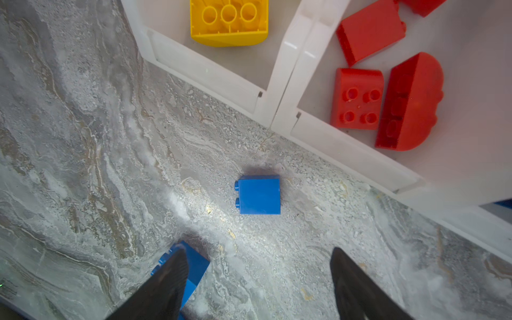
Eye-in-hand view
Pretend the robot grabs the red lego at x=415, y=87 and brings it to the blue brick at x=258, y=200. Does the gripper carry it left or right in the frame?
Answer: Left
On screen, relative to the red lego at x=415, y=87, is the blue brick at x=258, y=200 up or down?
Answer: Down
Can you tell me if the blue brick at x=258, y=200 is narrow enough for a gripper that opens to 6.8 cm? (Y/N)
Answer: Y
